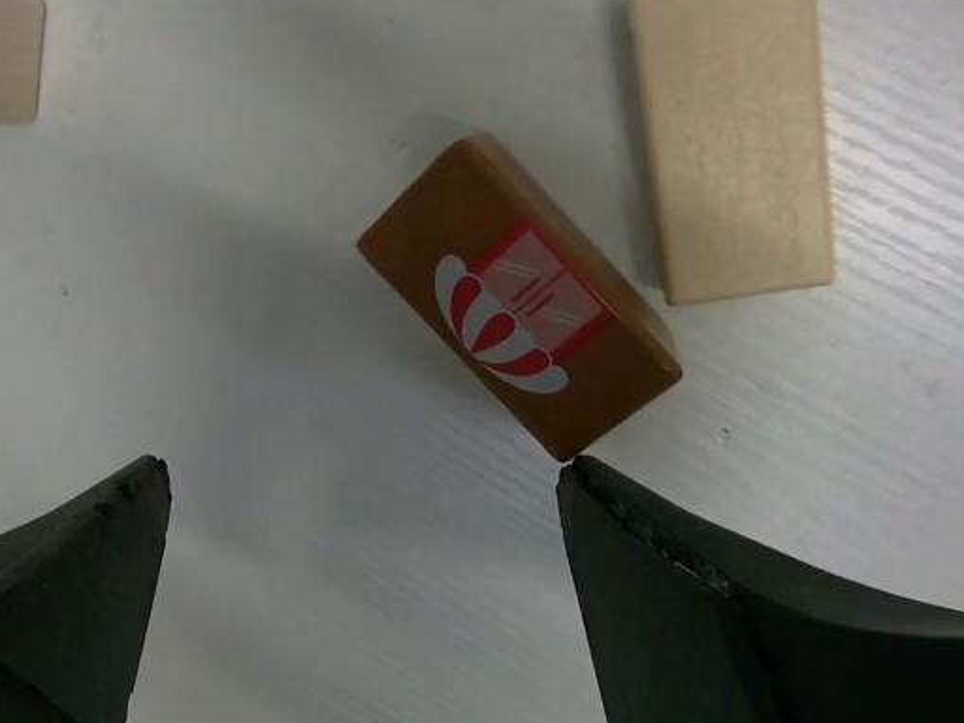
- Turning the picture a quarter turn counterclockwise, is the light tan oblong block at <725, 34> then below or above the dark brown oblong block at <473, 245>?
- Above
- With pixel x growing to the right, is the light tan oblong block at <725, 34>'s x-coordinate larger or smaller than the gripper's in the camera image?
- Larger
